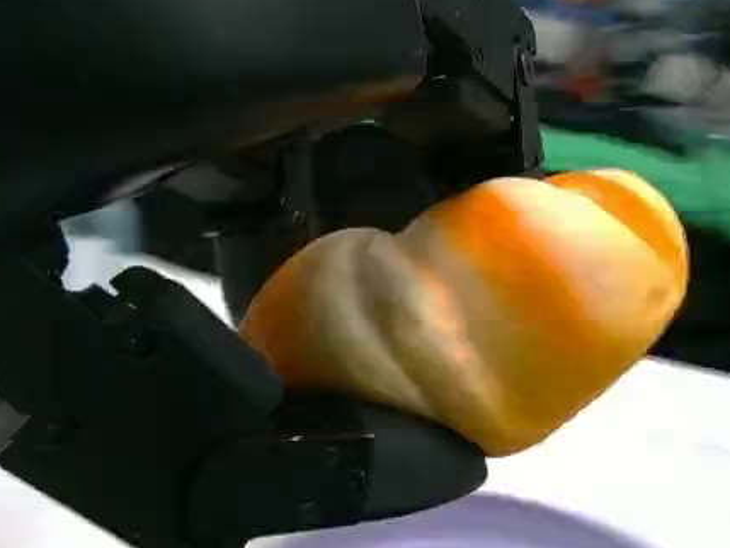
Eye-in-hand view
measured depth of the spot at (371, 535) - 9.9 inches.
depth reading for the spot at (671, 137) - 39.8 inches.
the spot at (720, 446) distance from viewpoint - 15.5 inches.
